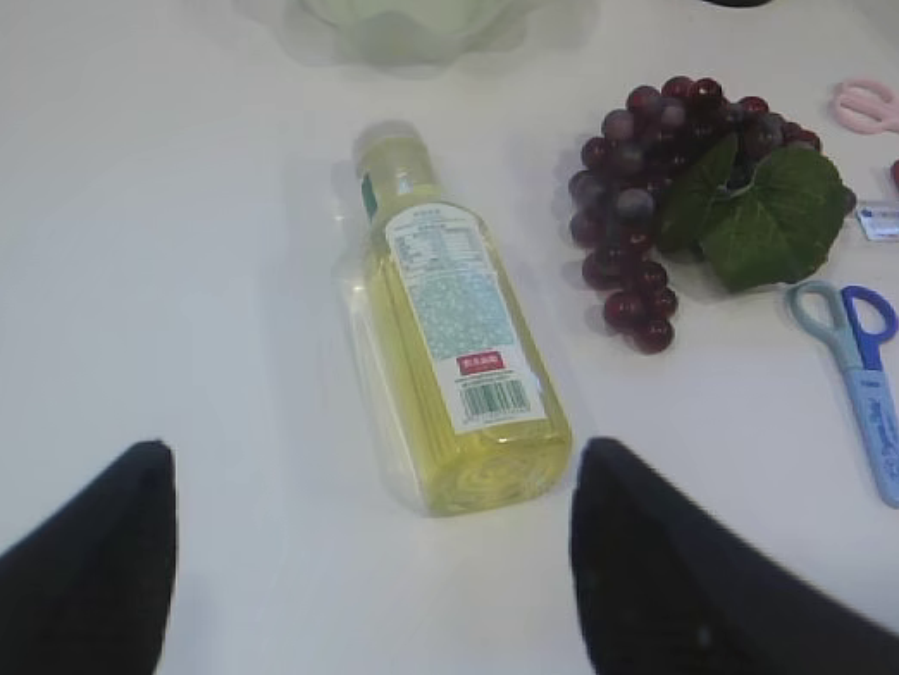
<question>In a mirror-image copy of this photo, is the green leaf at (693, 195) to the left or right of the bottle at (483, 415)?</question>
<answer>Left</answer>
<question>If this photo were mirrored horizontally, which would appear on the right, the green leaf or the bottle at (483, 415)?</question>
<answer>The bottle</answer>
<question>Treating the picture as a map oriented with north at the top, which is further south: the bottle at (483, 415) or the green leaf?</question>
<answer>The bottle</answer>
